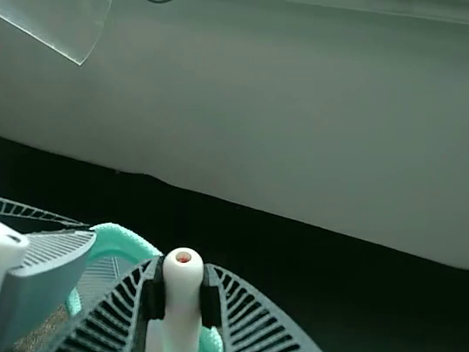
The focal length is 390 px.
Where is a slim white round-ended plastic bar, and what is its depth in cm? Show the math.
Pixel: (182, 264)
Endpoints: (161, 331), (199, 332)
Span in pixels = sqrt((199 - 161)**2 + (332 - 331)**2) = 38 px
Actual span ~ 1.2 cm
Distance from the camera = focal length * actual span / span in pixels = 390 * 1.2 / 38 = 12.3 cm
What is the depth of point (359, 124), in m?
0.316
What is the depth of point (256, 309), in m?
0.103
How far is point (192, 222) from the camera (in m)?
0.443
